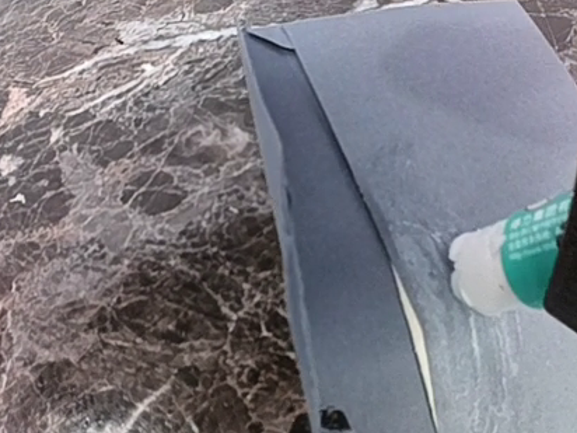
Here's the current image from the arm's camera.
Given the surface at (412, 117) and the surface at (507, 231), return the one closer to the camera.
Of the surface at (412, 117) and the surface at (507, 231), the one in front from the camera's view is the surface at (507, 231).
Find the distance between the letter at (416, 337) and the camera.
The letter at (416, 337) has a depth from the camera of 0.11 meters.
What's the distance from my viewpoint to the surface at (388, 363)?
The camera's distance to the surface at (388, 363) comes out to 0.11 meters.
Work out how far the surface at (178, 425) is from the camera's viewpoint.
Relative to the camera, the surface at (178, 425) sits at a depth of 0.11 meters.
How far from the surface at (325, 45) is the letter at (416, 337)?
A straight line from the letter at (416, 337) to the surface at (325, 45) would be 0.10 meters long.
